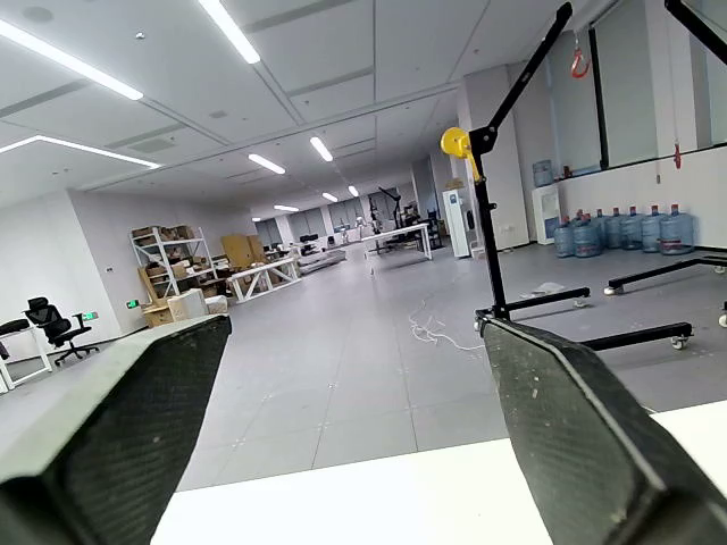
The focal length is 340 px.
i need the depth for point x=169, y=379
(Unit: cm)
6.9 centimeters

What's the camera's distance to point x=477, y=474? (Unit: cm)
36.9 centimeters

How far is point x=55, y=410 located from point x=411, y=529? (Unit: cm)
34.9 centimeters

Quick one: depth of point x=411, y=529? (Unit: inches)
12.7 inches

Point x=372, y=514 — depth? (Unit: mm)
350 millimeters

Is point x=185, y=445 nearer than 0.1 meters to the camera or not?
Yes

